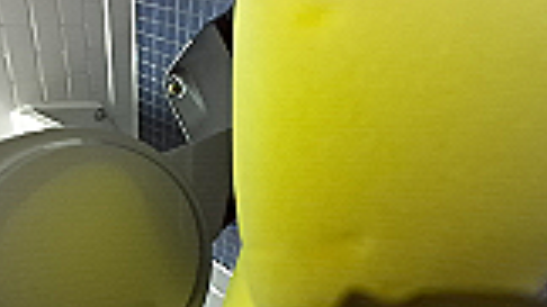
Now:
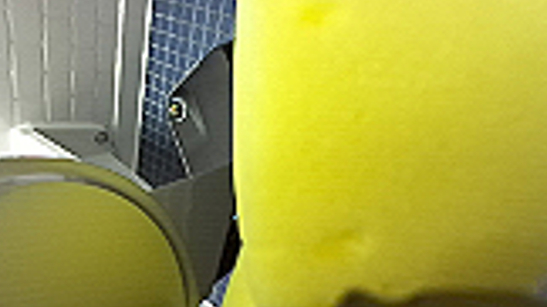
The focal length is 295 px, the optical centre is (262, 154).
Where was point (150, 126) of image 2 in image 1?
[144, 99]
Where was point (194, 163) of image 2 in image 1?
[192, 132]
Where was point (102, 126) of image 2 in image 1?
[99, 102]
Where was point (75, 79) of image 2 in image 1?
[68, 58]
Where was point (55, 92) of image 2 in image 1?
[50, 72]
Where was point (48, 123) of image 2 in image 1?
[47, 103]
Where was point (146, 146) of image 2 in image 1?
[144, 120]
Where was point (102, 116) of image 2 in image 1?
[99, 93]
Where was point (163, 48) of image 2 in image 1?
[152, 21]
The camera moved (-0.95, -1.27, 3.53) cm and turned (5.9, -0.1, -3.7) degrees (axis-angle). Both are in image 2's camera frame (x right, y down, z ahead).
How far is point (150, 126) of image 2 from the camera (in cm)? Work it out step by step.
Same point in image 1: (144, 99)
Lens distortion: small
Without the rotation = (144, 99) rotated by (-5.9, 0.1, 3.7) degrees = (149, 123)
Shift in y = 123 - 126 = -3 px, too small to triangulate
Estimated depth ≈ 119.3 cm
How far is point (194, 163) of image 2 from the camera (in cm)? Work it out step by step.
Same point in image 1: (192, 132)
Lens distortion: small
Without the rotation = (192, 132) rotated by (-5.9, 0.1, 3.7) degrees = (193, 158)
Shift in y = 158 - 163 = -5 px, too small to triangulate
Estimated depth ≈ 69.0 cm
